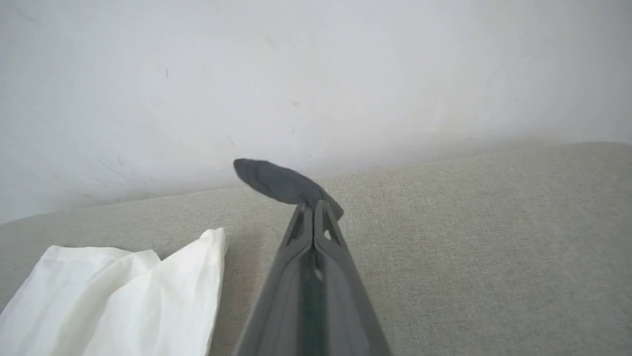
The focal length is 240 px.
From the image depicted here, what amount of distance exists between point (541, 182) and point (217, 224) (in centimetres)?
38.5

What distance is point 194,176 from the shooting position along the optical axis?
475 mm

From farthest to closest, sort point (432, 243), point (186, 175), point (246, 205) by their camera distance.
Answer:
point (186, 175), point (246, 205), point (432, 243)

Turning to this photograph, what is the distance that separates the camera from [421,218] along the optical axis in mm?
258

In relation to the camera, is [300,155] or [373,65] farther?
[300,155]

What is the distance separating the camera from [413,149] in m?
0.416

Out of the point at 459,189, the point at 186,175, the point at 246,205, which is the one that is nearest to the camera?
the point at 459,189

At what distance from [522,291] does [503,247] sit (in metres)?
0.040

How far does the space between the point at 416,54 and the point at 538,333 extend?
292 mm

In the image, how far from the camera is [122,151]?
1.377ft

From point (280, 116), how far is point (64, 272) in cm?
35.2

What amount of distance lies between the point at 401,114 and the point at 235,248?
292mm

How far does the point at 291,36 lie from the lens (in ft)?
0.897

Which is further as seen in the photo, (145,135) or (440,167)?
(145,135)

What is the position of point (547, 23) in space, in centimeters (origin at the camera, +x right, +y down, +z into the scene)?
(26.3, -17.2, 25.8)

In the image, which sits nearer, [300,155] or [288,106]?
[288,106]

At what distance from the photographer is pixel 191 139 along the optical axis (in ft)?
1.305

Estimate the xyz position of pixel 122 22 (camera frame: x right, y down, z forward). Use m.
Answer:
(-0.211, -0.171, 0.258)

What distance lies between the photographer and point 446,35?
27.2 cm

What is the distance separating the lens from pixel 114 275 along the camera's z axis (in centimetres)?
27.5

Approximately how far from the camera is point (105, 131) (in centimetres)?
38.3

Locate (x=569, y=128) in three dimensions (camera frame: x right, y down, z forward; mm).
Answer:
(417, -79, 378)

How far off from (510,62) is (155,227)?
1.671 feet
